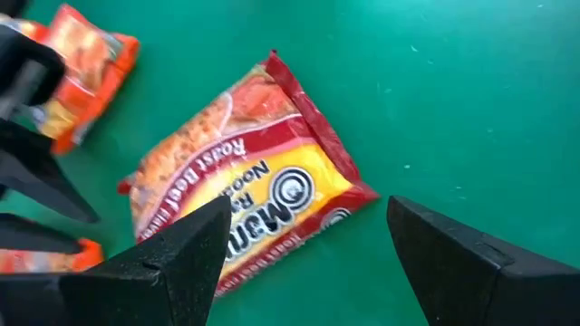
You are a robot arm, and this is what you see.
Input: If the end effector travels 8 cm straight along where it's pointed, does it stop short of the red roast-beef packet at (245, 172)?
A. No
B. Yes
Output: A
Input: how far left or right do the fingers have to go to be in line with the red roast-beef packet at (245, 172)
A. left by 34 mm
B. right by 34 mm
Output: A
